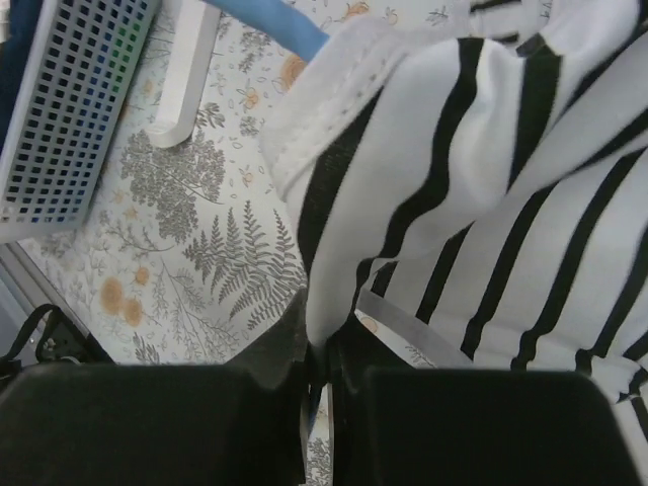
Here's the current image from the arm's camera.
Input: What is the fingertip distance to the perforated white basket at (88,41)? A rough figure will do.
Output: 35 centimeters
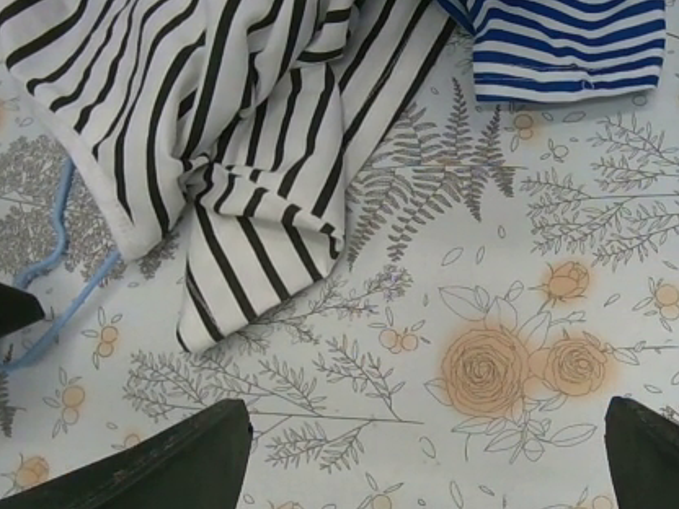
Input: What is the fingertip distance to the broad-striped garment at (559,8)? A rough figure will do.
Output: 24 centimeters
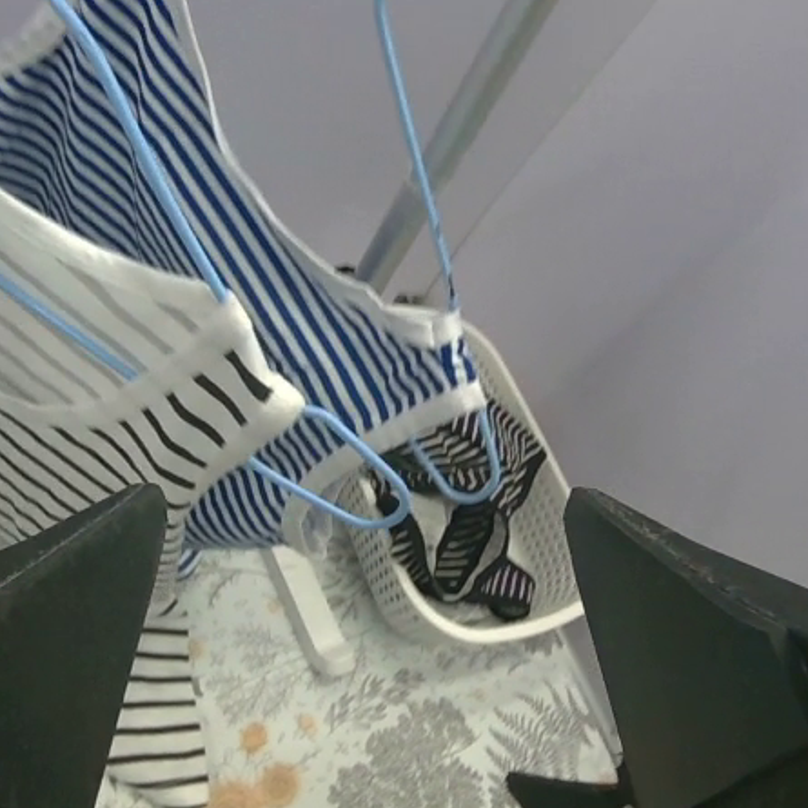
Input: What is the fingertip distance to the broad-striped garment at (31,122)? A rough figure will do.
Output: 33 centimeters
